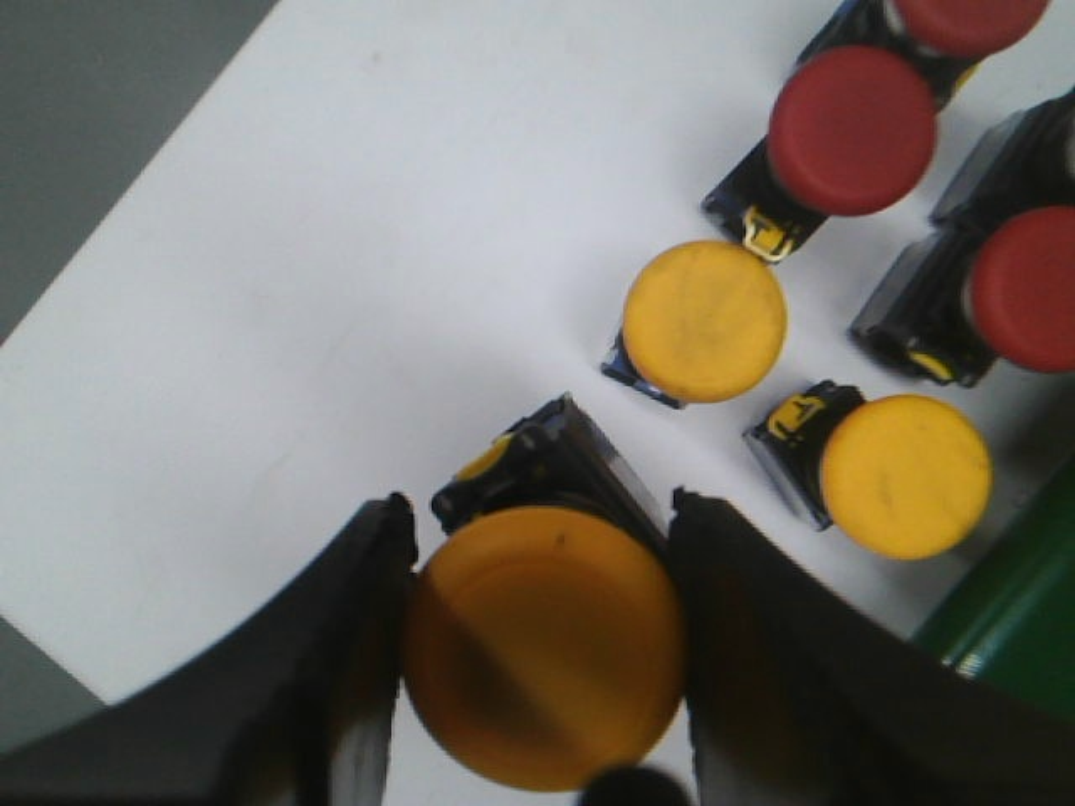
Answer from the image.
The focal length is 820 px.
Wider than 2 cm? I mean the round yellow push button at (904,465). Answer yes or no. yes
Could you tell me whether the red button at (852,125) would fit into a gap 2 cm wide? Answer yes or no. no
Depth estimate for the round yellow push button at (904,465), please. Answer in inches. 7.5 in
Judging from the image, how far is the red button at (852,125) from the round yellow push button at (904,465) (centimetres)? 7.9 cm
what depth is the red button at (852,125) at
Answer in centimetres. 19.1 cm
